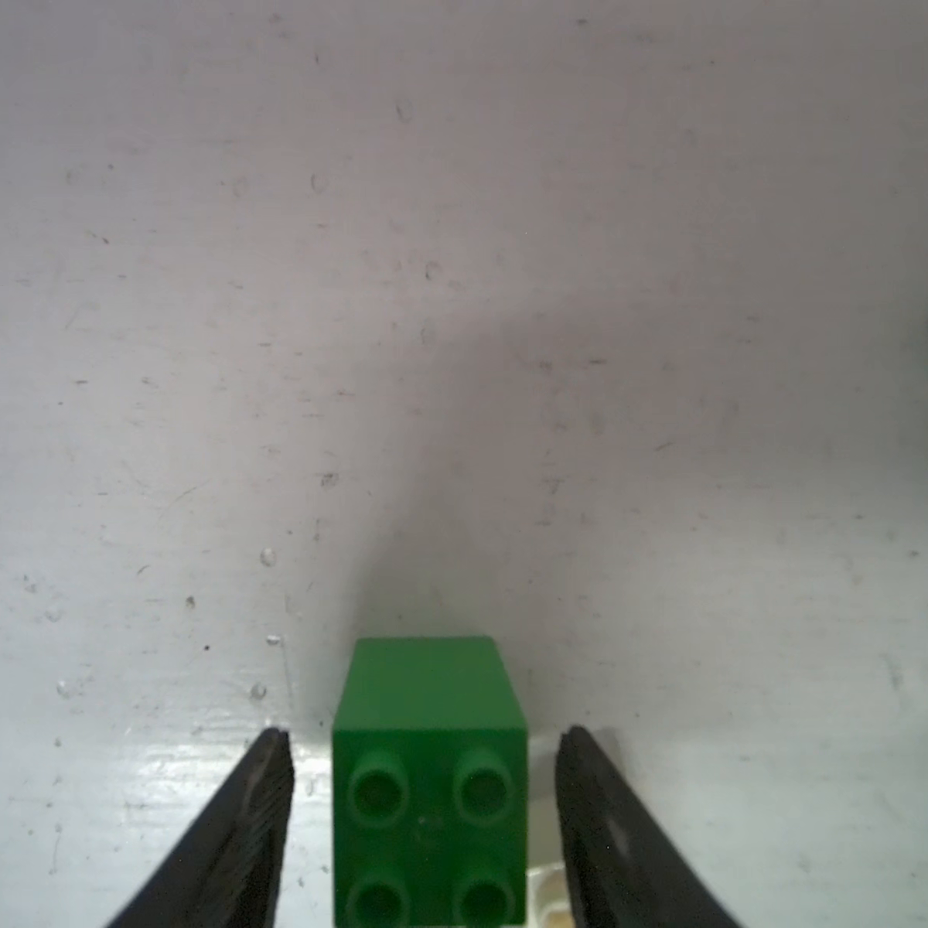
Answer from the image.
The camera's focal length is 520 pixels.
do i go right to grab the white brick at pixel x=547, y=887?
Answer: Yes.
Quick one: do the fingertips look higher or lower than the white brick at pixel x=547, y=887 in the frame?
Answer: Higher.
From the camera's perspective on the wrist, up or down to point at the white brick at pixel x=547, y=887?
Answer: down
